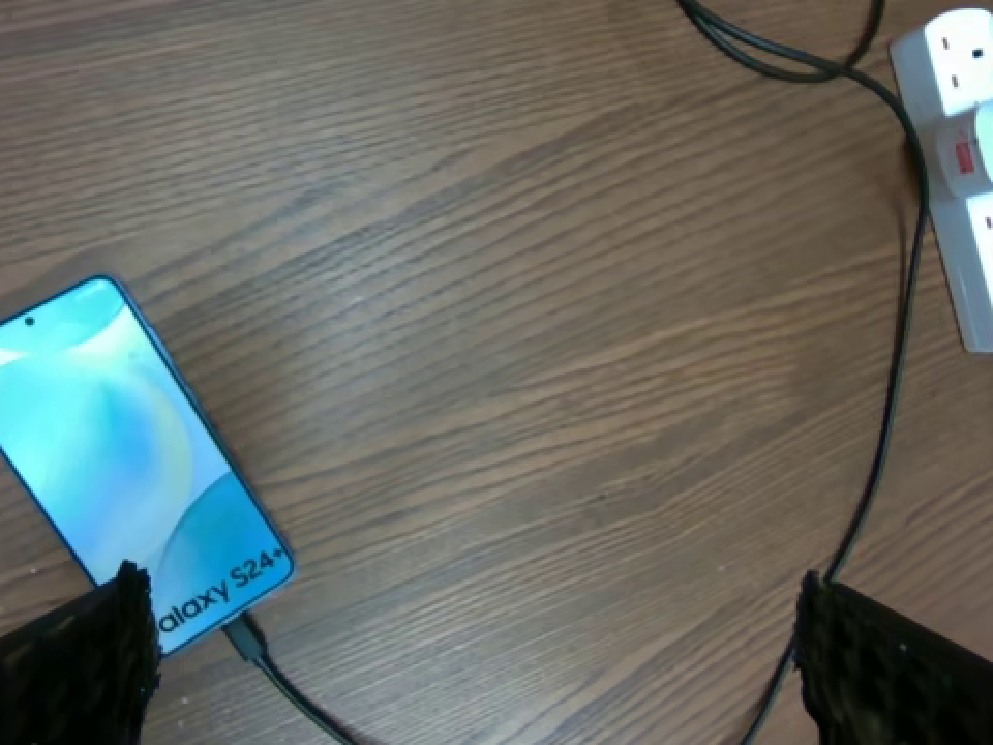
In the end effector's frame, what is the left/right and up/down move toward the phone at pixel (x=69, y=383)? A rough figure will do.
17 cm to the left, 5 cm down
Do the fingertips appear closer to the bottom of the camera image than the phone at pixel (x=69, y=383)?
yes
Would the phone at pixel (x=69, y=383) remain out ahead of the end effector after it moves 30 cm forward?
no
